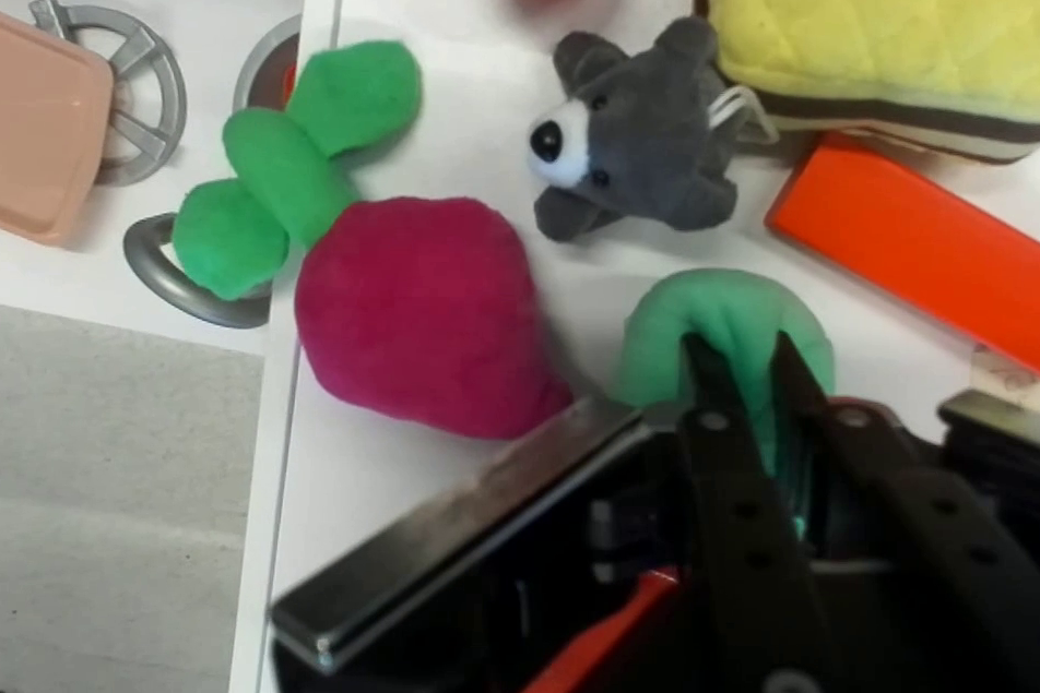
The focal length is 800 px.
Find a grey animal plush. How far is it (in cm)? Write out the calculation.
Pixel: (647, 136)
Edges: (641, 51), (661, 221)
Span in pixels = √((661 - 641)² + (221 - 51)²) = 171 px
Real span ≈ 3.6 cm
Distance from the camera = focal length · real span / span in pixels = 800 · 3.6 / 171 = 16.8 cm
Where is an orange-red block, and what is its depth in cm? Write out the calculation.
Pixel: (955, 261)
Edges: (926, 315), (982, 211)
Span in pixels = √((982 - 926)² + (315 - 211)²) = 118 px
Real span ≈ 2.9 cm
Distance from the camera = focal length · real span / span in pixels = 800 · 2.9 / 118 = 19.7 cm
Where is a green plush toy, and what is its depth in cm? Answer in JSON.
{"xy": [723, 294], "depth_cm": 18.1}
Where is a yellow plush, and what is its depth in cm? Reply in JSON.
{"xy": [910, 15], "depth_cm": 16.2}
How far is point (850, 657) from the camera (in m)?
0.078
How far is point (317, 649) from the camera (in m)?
0.080
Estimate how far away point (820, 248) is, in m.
0.206
